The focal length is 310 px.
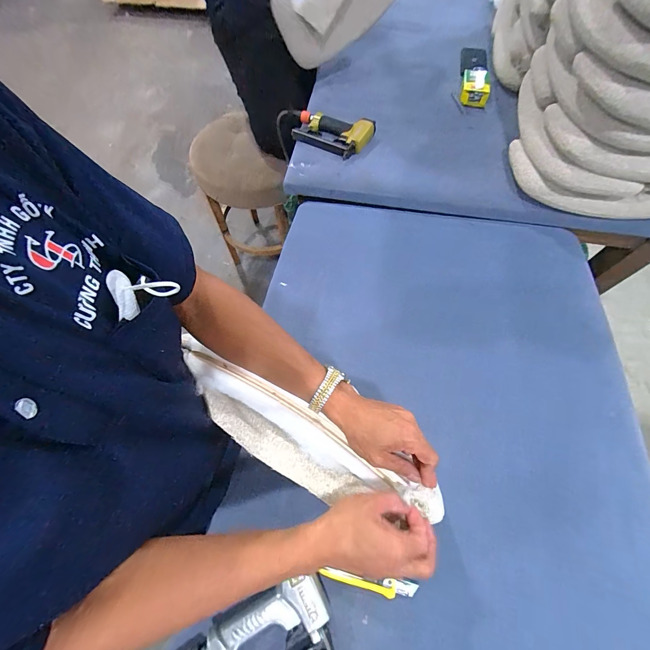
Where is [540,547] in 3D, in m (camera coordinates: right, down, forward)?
(0.363, 0.374, 0.529)

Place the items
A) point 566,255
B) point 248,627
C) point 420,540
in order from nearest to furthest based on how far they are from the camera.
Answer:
point 420,540
point 248,627
point 566,255

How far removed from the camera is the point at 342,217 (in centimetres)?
85.6

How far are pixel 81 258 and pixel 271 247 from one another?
1322 millimetres

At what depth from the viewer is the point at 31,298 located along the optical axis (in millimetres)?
183

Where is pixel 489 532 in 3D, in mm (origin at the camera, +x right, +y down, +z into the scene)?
(287, 362, 549)

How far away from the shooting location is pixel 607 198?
0.71 metres

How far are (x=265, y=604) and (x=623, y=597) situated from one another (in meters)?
0.54

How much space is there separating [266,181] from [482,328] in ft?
3.04

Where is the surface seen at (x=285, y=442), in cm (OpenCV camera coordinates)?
(-5.2, 15.4, 41.3)

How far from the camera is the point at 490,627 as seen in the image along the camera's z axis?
47.0 cm

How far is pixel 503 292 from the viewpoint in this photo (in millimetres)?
733

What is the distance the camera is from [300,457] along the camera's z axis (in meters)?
0.40

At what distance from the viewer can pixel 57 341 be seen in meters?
0.20

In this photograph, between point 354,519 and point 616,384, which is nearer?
point 354,519

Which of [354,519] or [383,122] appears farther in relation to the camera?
[383,122]

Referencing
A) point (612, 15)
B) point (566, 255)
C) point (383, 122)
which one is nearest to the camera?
point (612, 15)

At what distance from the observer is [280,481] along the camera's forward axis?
543mm

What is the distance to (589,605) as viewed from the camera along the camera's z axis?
1.565 ft

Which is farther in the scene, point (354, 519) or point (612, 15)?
point (612, 15)

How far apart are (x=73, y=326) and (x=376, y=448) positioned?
1.005 feet

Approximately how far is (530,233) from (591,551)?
679 millimetres

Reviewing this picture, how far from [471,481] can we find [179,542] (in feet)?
1.69
